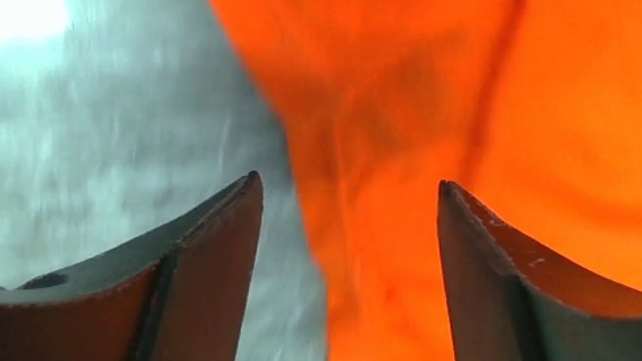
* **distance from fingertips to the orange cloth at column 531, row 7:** 8.9 centimeters
